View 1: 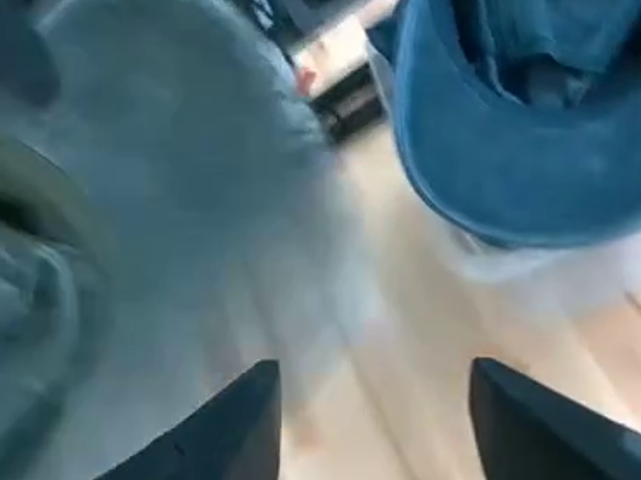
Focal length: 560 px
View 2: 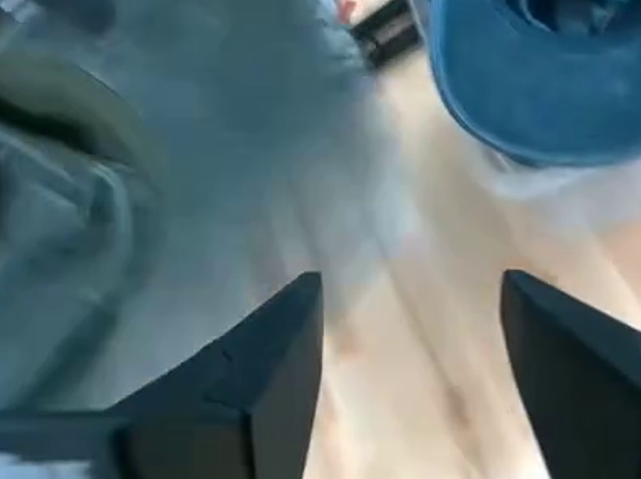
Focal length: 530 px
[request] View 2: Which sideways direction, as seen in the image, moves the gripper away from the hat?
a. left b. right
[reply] a.
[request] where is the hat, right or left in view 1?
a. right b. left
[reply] a.
